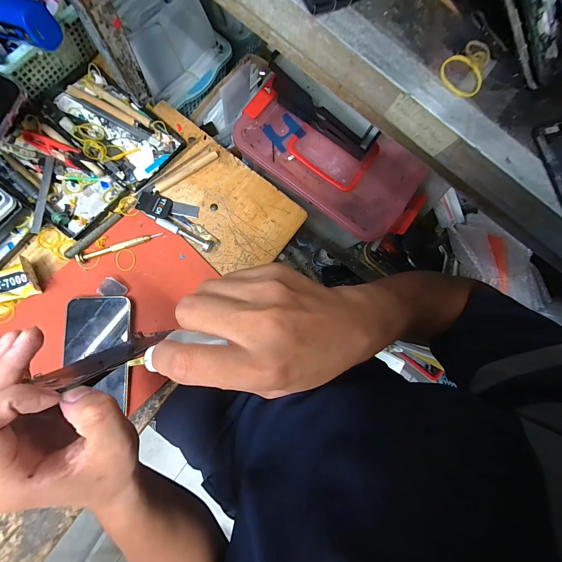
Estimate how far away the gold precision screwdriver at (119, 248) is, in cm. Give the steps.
Opposite edges: (76, 260), (164, 234)
Physical size across the view ~ 12.6 cm
Apparent size = sqrt((164 - 76)**2 + (260 - 234)**2) = 92 px
Focal length ~ 250 px
Distance from the camera = focal length * physical size / apparent size = 250 * 12.6 / 92 = 34.2 cm
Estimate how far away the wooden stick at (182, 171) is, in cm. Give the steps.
Opposite edges: (153, 191), (217, 152)
Physical size across the view ~ 11.0 cm
Apparent size = sqrt((217 - 153)**2 + (191 - 152)**2) = 75 px
Distance from the camera = focal length * physical size / apparent size = 250 * 11.0 / 75 = 36.7 cm
